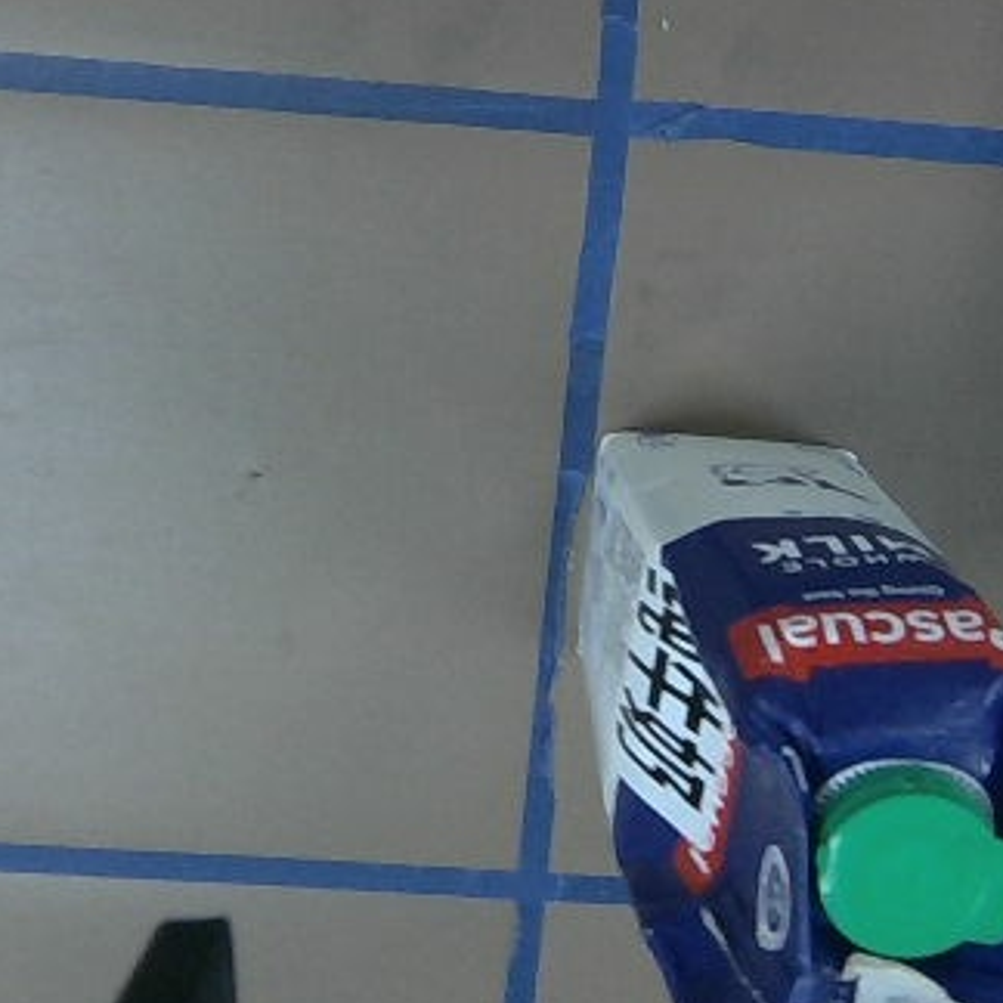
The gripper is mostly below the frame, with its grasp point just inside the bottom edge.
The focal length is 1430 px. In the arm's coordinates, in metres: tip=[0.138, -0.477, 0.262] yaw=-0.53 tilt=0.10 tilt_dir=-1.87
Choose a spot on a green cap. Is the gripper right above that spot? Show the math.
Green cap: pixel (917, 877)
Spot straight below the gripper: (557, 456)
Gap right in the picture ≈ 0.053 m
Gap up in the picture ≈ -0.033 m
Picture right, in the arm's axes = (cos(yaw), sin(yaw)) = (cos(-0.53), sin(-0.53)) = (0.863, -0.506)
Picture up, in the arm's axes = (-sin(yaw), cos(yaw)) = (0.506, 0.863)
Move = gap right · picture right + gap up · picture up = 0.053 · (0.863, -0.506) + (-0.033) · (0.506, 0.863) = (0.029, -0.055) m
Goal = tip + move = (0.138, -0.477) + (0.029, -0.055) = (0.167, -0.532) m
Length of the move = √(0.029² + (-0.055)²) = 0.062 m
Lined up (within 0.02 m)? 0.062 ≥ 0.02, so no
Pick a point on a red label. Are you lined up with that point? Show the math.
Red label: pixel (800, 642)
Spot straight below the gripper: (557, 456)
Gap right in the picture ≈ 0.037 m
Gap up in the picture ≈ 0.000 m
Picture right, in the arm's axes = (cos(yaw), sin(yaw)) = (cos(-0.53), sin(-0.53)) = (0.863, -0.506)
Picture up, in the arm's axes = (-sin(yaw), cos(yaw)) = (0.506, 0.863)
Move = gap right · picture right + gap up · picture up = 0.037 · (0.863, -0.506) + 0.000 · (0.506, 0.863) = (0.032, -0.019) m
Goal = tip + move = (0.138, -0.477) + (0.032, -0.019) = (0.170, -0.496) m
Length of the move = √(0.032² + (-0.019)²) = 0.037 m
Lined up (within 0.02 m)? 0.037 ≥ 0.02, so no
